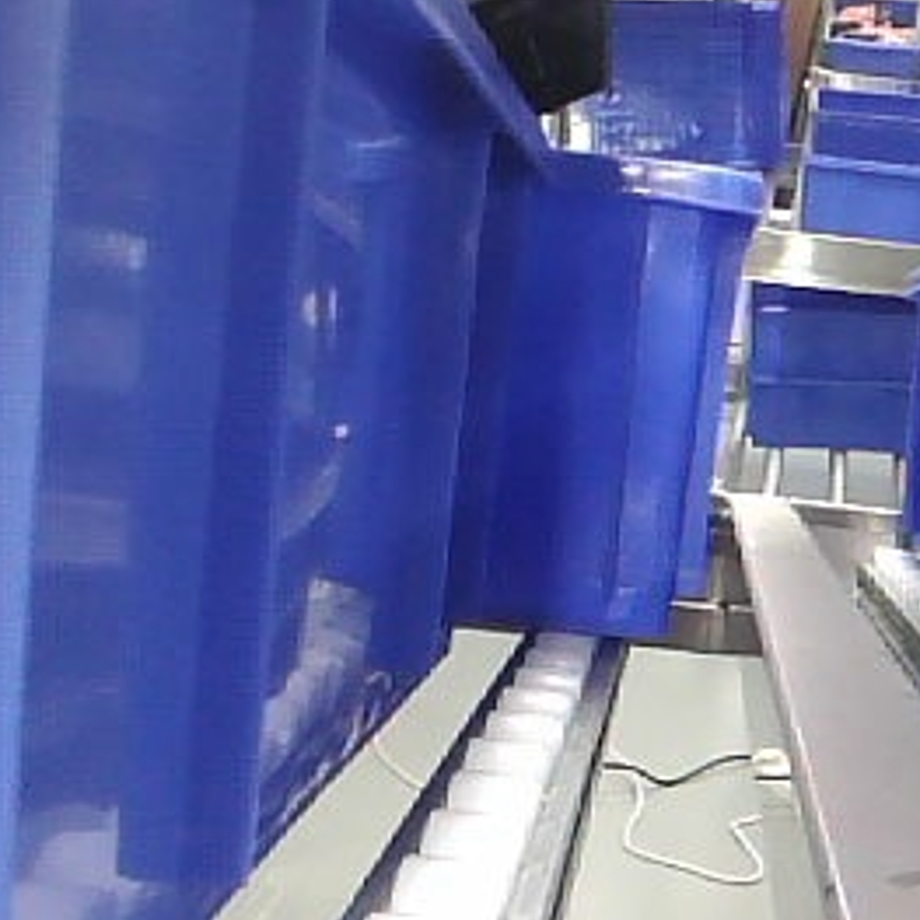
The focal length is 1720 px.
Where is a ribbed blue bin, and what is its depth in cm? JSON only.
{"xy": [613, 257], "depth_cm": 58.2}
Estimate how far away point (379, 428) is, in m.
0.380
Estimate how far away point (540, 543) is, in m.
0.640
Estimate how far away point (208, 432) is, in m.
0.254
